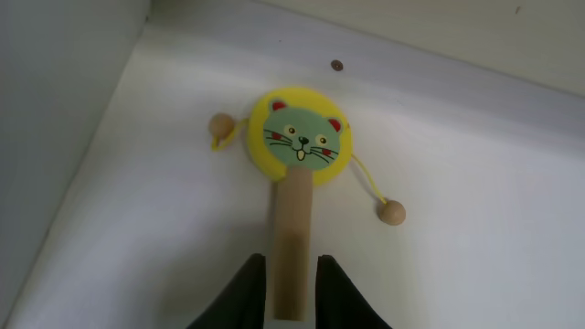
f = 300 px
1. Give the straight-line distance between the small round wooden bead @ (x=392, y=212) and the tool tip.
8.3 cm
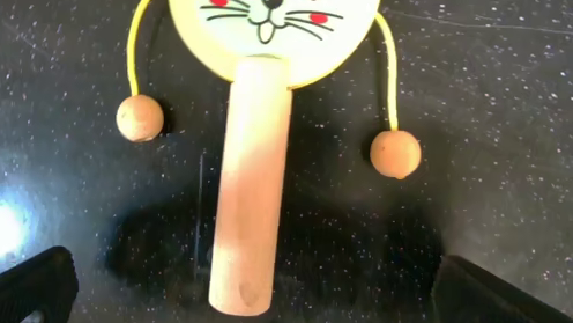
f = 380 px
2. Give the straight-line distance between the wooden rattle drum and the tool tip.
2.8 cm
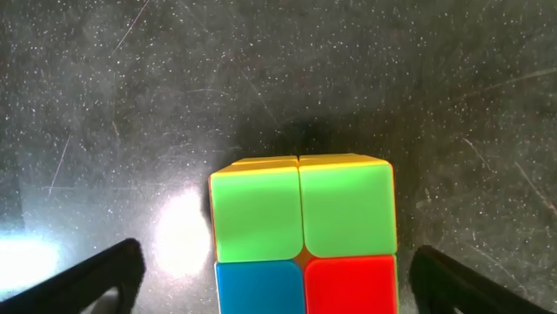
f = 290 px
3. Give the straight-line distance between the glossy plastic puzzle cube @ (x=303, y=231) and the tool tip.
2.4 cm
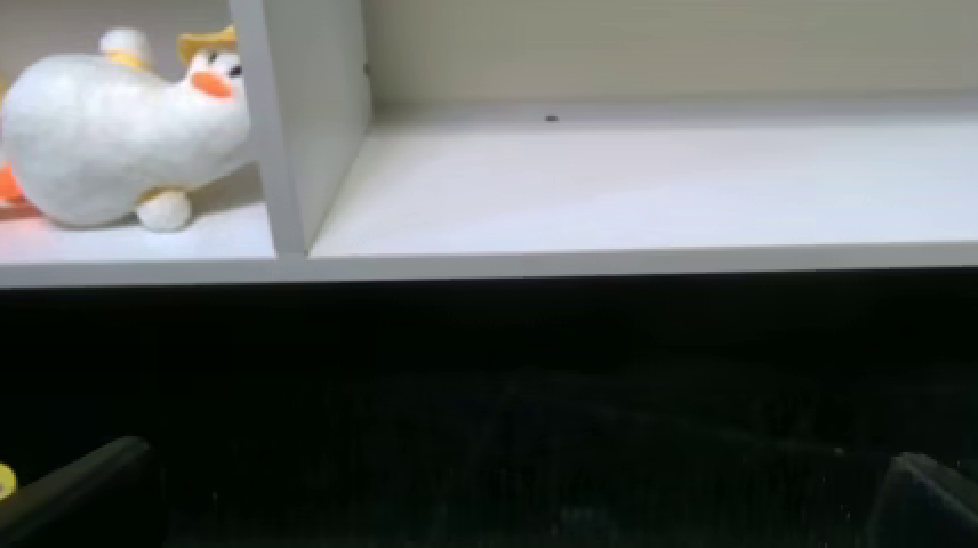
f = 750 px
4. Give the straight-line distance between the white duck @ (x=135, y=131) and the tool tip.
28.4 cm
